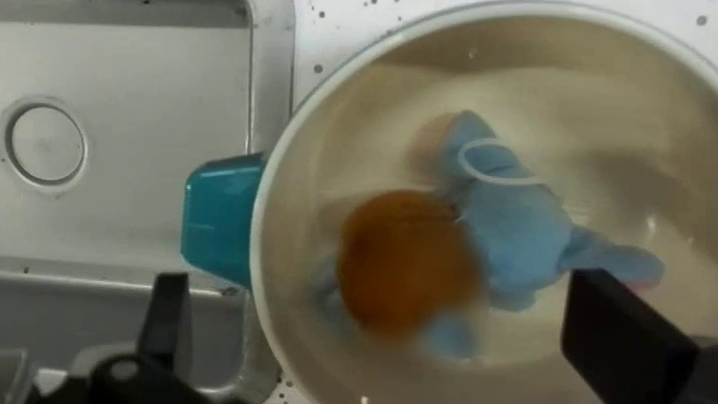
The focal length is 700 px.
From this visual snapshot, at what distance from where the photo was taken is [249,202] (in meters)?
0.183

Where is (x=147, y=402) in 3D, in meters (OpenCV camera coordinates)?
(-0.031, 0.030, 0.099)

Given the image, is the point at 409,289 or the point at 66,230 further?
the point at 66,230

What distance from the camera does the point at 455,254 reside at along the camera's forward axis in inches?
8.08

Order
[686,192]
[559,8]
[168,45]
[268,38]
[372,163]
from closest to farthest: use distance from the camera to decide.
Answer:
[559,8]
[686,192]
[372,163]
[268,38]
[168,45]

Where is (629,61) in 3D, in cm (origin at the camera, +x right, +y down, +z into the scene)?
(6.3, -3.3, 17.7)

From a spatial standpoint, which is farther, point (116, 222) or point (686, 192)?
point (116, 222)

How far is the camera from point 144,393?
102 millimetres

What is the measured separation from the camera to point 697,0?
0.232 metres

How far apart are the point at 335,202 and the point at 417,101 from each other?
0.037 metres

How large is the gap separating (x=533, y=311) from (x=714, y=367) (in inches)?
3.70

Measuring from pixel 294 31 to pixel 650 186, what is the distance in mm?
120

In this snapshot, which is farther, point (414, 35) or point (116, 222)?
point (116, 222)

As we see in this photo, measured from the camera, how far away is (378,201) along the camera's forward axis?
0.212m

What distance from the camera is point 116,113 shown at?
12.45 inches

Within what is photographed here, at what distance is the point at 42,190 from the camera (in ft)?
1.077

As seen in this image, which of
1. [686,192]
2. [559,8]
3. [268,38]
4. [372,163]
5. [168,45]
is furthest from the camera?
[168,45]

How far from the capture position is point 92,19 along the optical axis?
1.001 ft

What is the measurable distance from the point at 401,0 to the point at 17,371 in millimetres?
175

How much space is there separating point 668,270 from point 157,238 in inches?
8.83

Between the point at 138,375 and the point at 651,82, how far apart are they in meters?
0.139

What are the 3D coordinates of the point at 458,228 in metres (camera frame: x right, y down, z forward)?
(0.028, 0.008, 0.206)

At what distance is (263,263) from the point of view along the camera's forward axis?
179 millimetres
